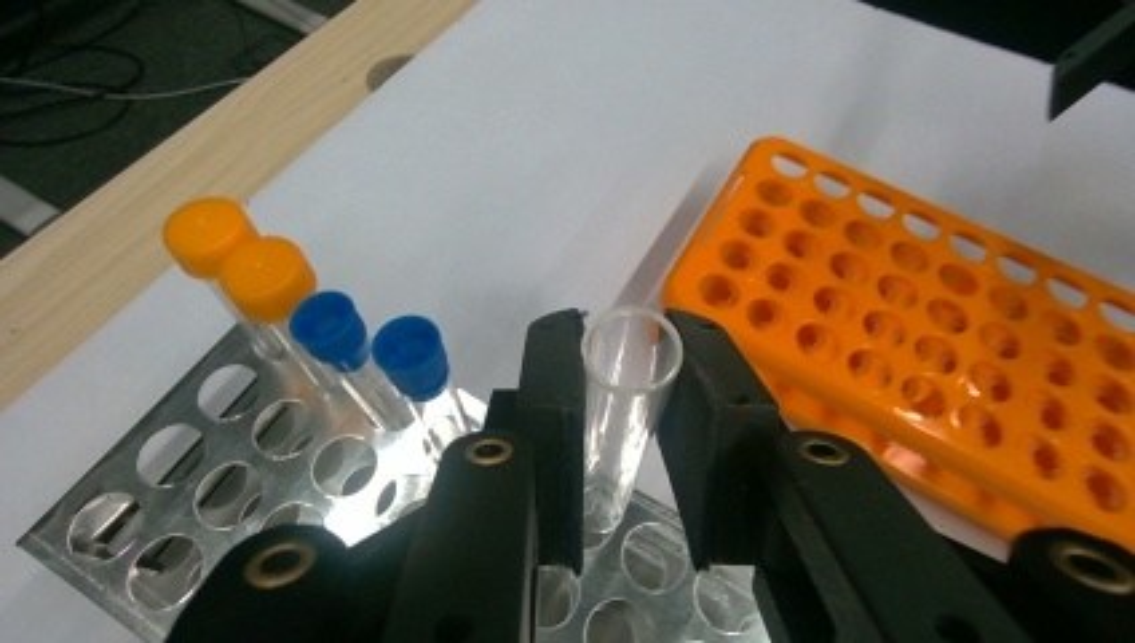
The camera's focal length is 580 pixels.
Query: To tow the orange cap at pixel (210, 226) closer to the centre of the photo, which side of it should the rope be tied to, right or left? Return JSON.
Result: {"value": "right"}
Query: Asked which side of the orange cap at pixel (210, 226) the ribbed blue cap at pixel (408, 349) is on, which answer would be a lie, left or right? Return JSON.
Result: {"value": "left"}
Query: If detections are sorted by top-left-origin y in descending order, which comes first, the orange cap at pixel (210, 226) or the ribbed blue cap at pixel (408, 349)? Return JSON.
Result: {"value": "the ribbed blue cap"}
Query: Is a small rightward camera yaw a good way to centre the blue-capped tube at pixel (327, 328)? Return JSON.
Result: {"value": "no"}
